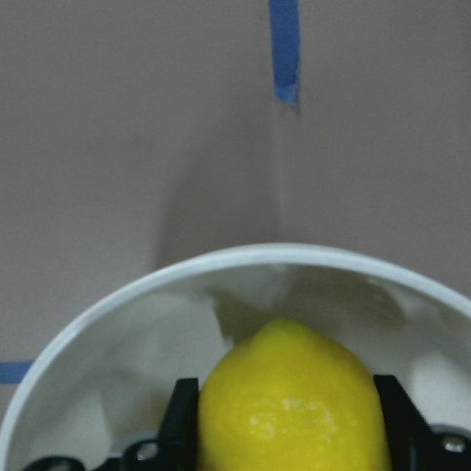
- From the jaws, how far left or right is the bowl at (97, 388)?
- 0.061 m to the left
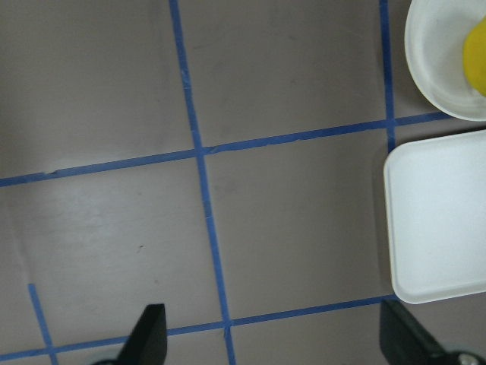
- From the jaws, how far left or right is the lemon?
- 0.239 m to the right
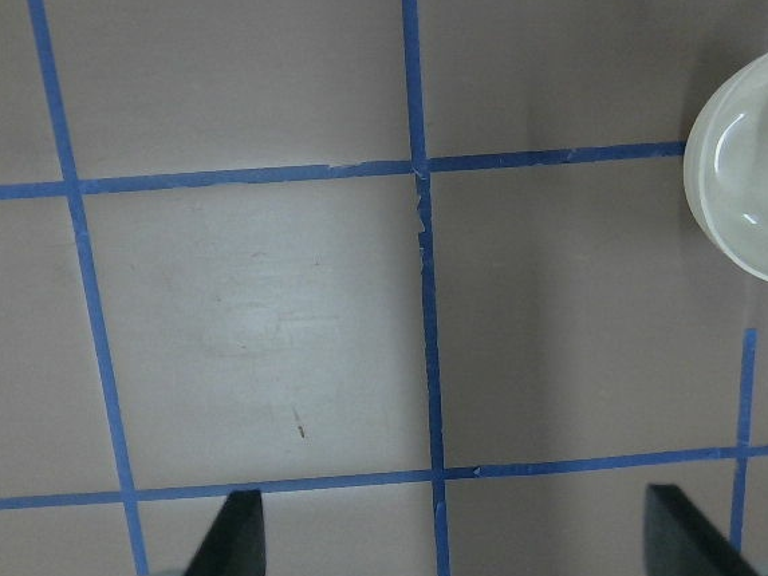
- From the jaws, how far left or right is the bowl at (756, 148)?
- 0.232 m to the right
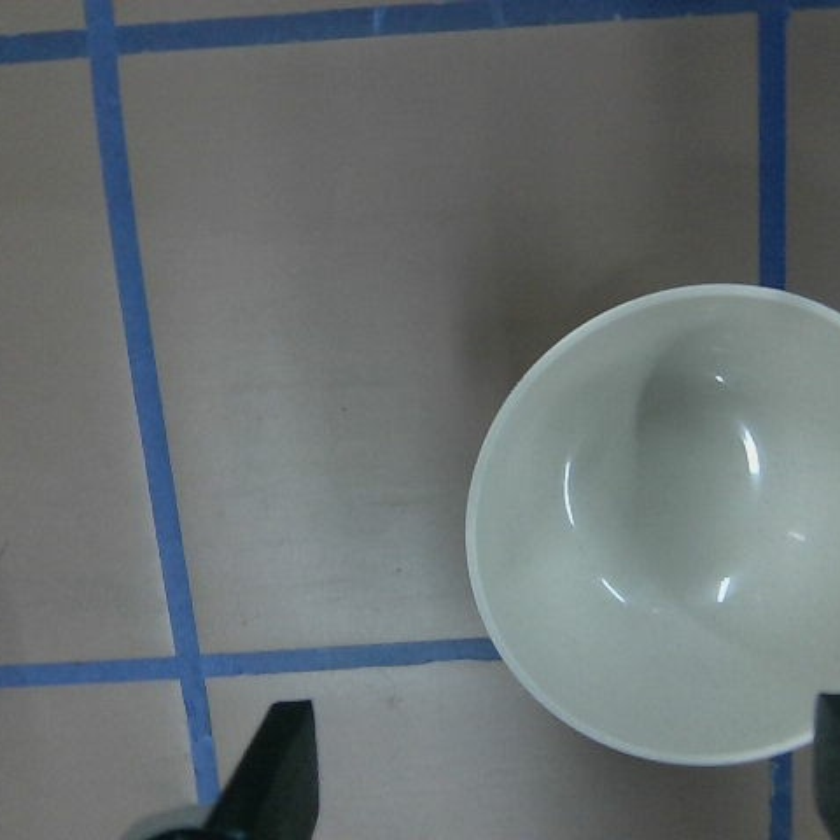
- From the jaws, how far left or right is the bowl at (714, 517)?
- 0.072 m to the right
